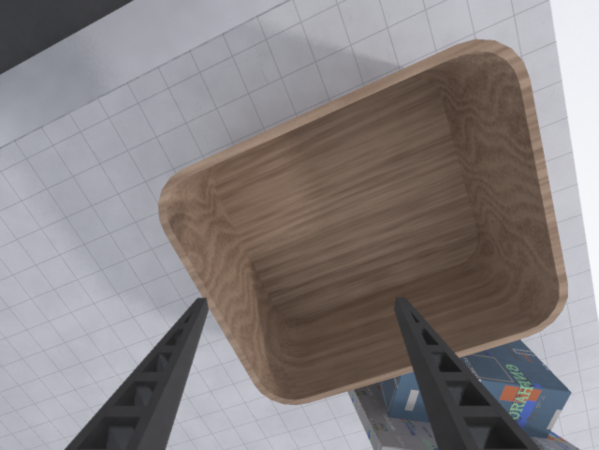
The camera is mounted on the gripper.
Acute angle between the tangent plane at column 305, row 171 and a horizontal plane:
0°
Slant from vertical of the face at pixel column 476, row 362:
0°
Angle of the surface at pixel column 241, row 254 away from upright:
0°
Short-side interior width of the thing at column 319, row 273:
17 cm
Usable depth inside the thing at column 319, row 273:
9 cm
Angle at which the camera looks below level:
72°
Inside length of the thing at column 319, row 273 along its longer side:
20 cm
